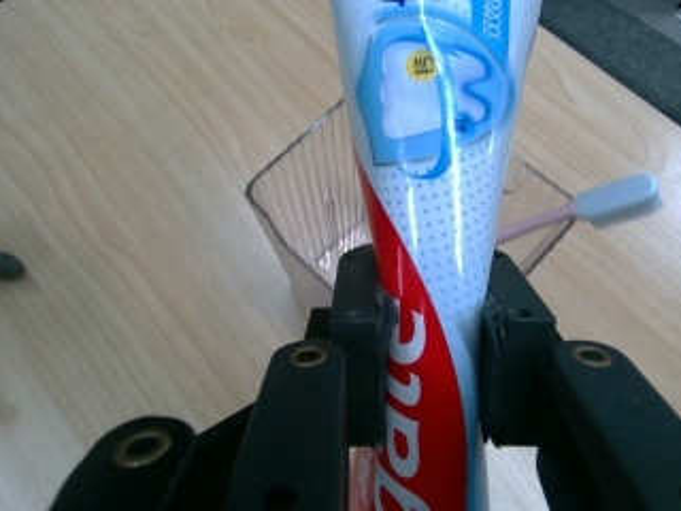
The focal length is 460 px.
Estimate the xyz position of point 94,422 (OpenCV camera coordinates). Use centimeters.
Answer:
(-13.3, 9.1, 26.4)

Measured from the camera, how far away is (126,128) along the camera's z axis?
1.143 ft

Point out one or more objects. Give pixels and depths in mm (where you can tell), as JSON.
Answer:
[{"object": "pink toothbrush", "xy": [596, 203], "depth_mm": 164}, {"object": "clear cup", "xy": [303, 213]}]

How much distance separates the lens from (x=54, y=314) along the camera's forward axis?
291 millimetres

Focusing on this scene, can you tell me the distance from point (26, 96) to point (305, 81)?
8.17 inches

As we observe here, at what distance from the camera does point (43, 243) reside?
311mm

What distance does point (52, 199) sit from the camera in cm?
32.5

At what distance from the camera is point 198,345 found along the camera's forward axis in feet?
0.913

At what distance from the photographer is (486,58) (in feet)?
0.243

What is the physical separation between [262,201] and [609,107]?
0.291 m

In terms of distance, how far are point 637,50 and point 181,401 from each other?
1423 millimetres

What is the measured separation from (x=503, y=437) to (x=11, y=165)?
0.377 meters

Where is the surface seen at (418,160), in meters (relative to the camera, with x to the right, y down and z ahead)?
(0.013, -0.015, 0.075)

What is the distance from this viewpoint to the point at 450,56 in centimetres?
7.4

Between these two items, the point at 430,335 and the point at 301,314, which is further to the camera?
the point at 301,314

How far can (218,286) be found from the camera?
29.3 cm

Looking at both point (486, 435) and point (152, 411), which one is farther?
point (152, 411)

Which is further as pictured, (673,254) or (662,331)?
(673,254)
